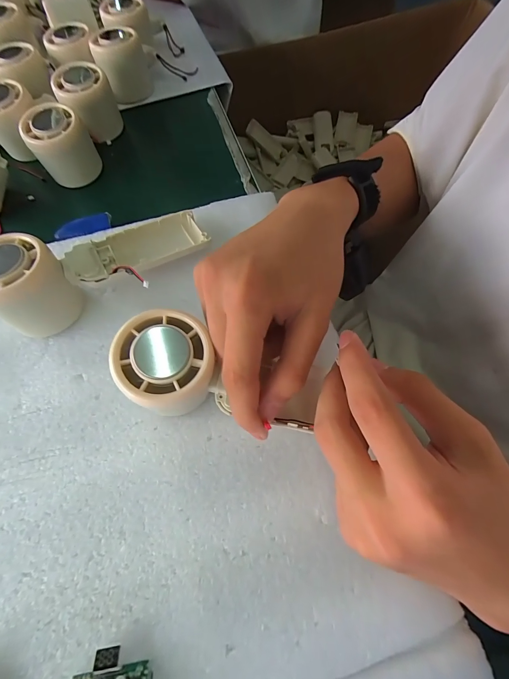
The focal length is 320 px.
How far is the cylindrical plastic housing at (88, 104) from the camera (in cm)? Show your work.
Endpoints: (60, 66), (120, 134)
True size ~ 10.0 cm
Size in pixels = sqrt((120 - 60)**2 + (134 - 66)**2) = 91 px
Depth = focal length * true size / size in pixels = 320 * 10.0 / 91 = 35.2 cm
